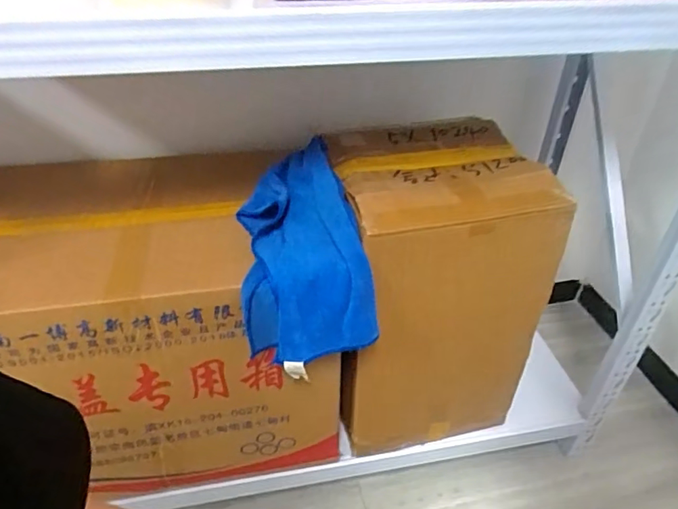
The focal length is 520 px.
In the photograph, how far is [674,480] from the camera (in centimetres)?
112.5

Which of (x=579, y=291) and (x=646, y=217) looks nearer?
(x=646, y=217)

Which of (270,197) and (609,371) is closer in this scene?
(270,197)

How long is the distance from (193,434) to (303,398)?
0.617ft

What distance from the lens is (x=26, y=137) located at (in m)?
0.920

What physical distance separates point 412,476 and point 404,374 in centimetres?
34.7

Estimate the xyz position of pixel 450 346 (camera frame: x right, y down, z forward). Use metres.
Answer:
(0.184, 0.151, 0.852)

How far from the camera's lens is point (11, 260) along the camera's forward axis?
0.698 m

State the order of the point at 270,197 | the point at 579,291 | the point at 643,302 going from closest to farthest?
the point at 270,197 < the point at 643,302 < the point at 579,291

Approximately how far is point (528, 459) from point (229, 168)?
89.2cm

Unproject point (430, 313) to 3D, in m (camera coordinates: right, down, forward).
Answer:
(0.142, 0.091, 0.811)

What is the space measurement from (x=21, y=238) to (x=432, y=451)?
2.643ft

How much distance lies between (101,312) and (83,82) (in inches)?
18.34

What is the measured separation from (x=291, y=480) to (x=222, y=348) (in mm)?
394

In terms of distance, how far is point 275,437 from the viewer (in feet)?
2.906

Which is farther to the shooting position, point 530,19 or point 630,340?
point 630,340

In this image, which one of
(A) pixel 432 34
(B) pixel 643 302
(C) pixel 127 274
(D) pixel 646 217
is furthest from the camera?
(D) pixel 646 217

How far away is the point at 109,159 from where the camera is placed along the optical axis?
97.8cm

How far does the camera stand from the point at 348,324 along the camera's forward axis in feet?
2.247

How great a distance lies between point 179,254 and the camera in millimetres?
727

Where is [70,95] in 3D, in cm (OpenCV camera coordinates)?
(-46.5, -27.5, 89.9)

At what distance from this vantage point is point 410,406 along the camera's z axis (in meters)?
0.915

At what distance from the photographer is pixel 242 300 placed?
2.258 ft
